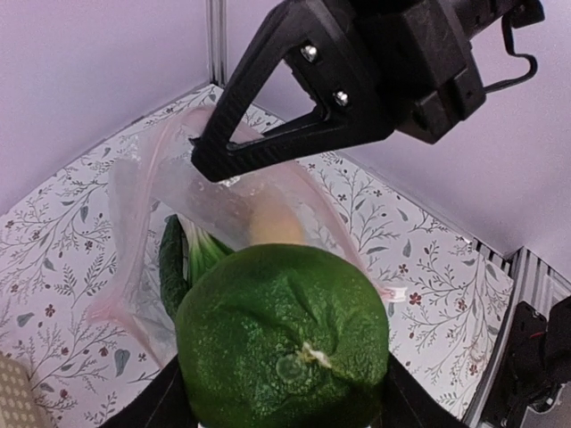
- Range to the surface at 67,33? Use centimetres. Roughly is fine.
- The depth is 33 cm.
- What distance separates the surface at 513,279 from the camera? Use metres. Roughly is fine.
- 0.40 m from the camera.
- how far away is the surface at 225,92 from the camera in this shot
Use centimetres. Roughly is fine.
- The camera is 11 cm from the surface at 225,92.
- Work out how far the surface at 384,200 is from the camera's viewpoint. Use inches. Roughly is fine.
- I'd say 18 in.
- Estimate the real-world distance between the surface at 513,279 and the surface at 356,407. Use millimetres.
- Straight line: 493 mm.
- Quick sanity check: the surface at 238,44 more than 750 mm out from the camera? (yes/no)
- No.
